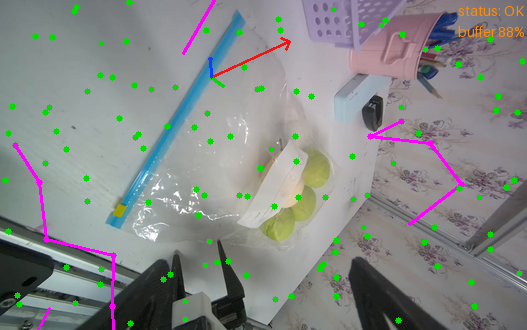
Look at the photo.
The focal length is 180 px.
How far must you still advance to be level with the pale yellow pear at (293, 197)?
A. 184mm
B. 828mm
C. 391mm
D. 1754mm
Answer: A
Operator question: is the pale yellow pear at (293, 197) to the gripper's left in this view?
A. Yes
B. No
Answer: B
